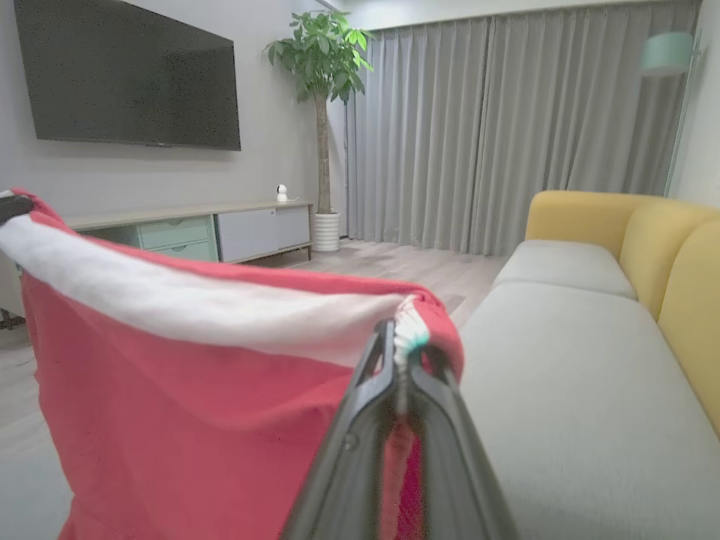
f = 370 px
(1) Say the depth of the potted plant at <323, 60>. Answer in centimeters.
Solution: 318.8 cm.
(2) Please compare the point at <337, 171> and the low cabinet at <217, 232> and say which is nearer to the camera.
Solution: The low cabinet at <217, 232>.
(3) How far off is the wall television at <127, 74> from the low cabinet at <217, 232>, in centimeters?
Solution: 93.1 cm.
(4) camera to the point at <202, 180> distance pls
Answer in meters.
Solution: 2.719 m.
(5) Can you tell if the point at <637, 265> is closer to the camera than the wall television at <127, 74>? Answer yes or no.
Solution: Yes.
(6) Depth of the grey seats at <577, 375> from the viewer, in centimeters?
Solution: 70.6 cm.
